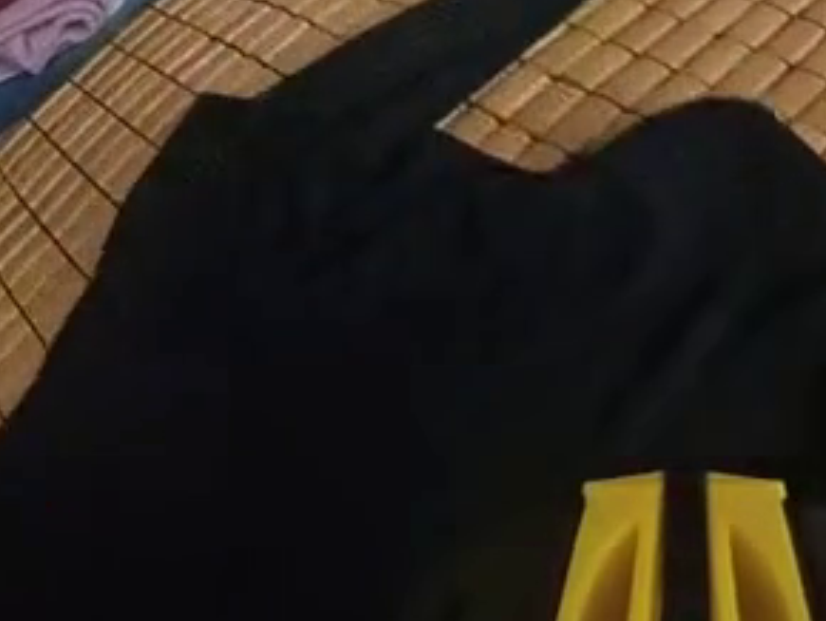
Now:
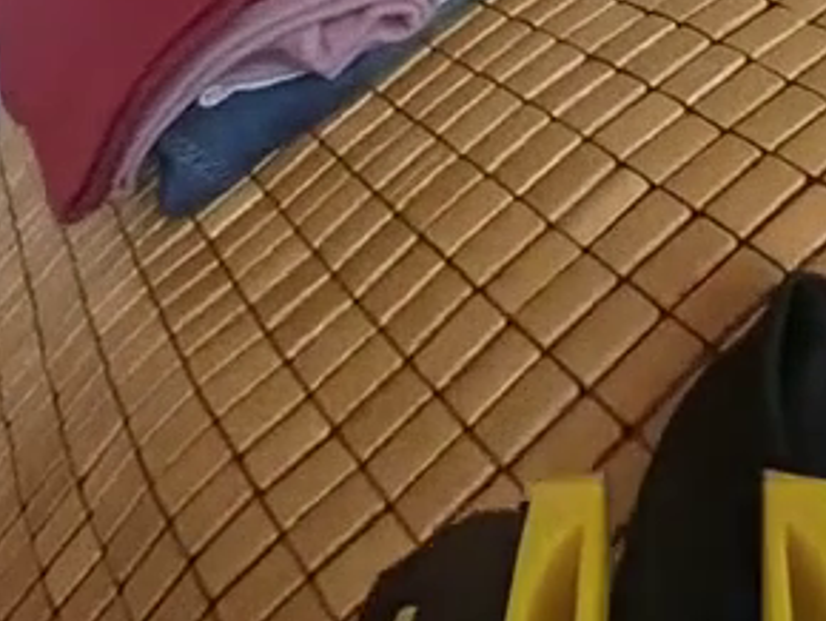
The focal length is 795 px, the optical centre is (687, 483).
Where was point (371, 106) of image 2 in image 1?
[68, 93]
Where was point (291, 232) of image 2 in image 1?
[7, 188]
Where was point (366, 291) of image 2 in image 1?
[48, 220]
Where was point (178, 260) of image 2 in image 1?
out of view
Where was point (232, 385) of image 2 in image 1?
out of view
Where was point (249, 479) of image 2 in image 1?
out of view
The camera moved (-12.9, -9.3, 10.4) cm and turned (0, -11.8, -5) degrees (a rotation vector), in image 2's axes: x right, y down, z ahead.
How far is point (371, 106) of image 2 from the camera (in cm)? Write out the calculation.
Same point in image 1: (68, 93)
Lens distortion: too large to triangulate
Depth: about 34.0 cm
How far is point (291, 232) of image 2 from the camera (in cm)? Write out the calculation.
Same point in image 1: (7, 188)
Lens distortion: too large to triangulate
Depth: about 31.7 cm
